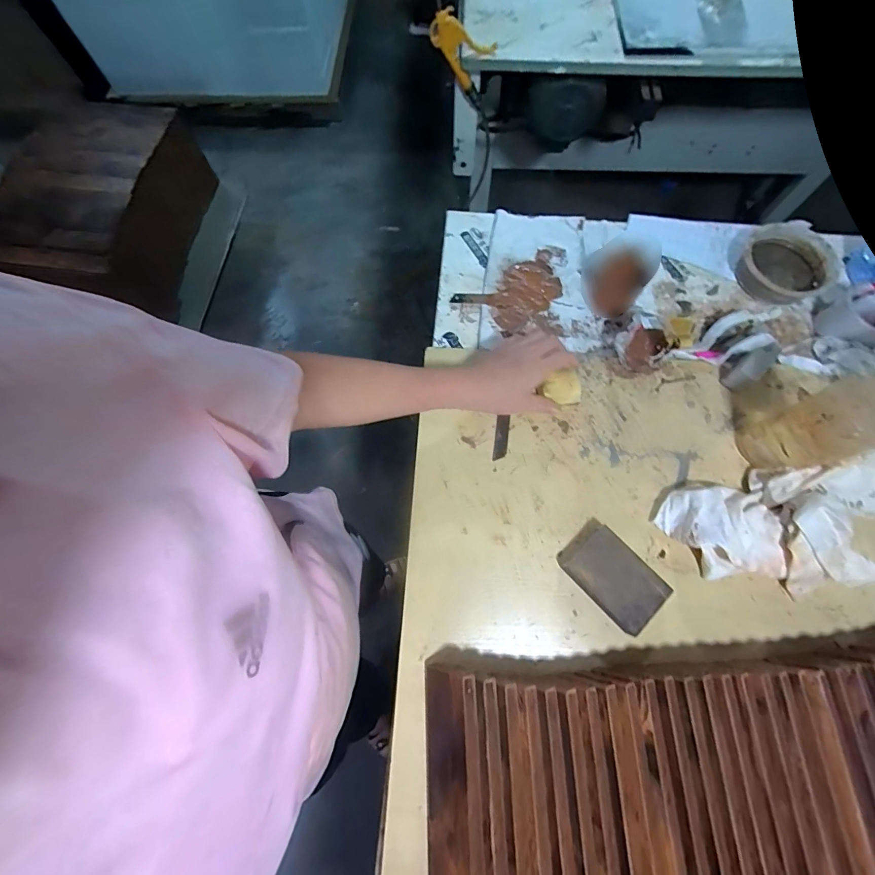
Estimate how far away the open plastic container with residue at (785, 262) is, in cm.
57.1
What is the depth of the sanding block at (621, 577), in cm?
43.3
